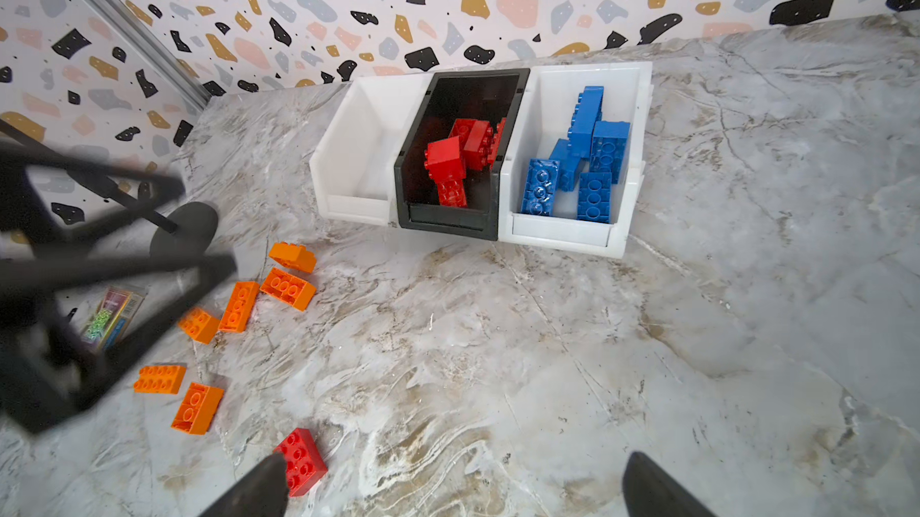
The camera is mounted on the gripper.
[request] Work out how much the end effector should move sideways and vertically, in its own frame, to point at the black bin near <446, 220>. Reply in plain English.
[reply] It's 0.007 meters to the left and 0.031 meters down.
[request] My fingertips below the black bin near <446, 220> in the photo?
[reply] Yes.
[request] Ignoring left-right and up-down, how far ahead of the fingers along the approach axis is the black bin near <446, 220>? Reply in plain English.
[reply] That'd be 0.304 meters.
